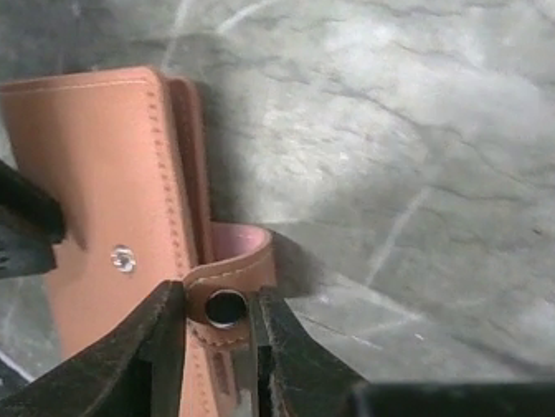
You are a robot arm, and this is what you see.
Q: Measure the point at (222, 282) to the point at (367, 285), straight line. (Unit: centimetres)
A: About 3.5 centimetres
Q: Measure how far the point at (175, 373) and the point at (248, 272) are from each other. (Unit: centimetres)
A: About 3.2 centimetres
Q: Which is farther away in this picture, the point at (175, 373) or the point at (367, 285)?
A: The point at (367, 285)
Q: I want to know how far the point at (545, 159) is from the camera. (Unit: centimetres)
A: About 12.4 centimetres
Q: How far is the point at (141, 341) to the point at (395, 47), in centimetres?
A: About 7.8 centimetres
